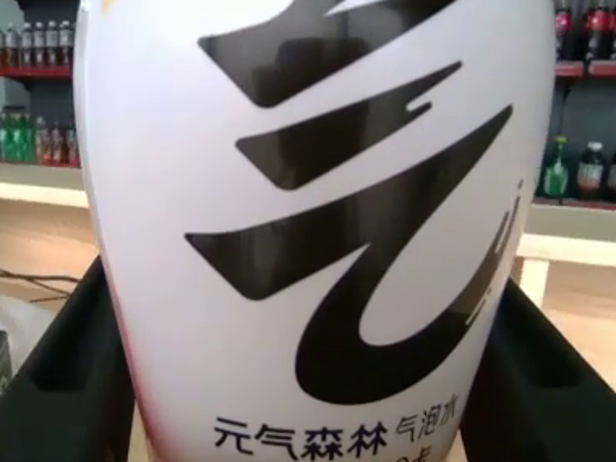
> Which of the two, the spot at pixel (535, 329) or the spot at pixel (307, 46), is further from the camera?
spot at pixel (535, 329)
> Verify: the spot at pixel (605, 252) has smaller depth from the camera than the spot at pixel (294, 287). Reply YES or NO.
NO
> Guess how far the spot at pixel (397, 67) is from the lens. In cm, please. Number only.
5.5
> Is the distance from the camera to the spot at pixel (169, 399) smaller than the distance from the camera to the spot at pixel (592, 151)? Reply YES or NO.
YES
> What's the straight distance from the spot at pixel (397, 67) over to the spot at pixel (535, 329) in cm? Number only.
6.1
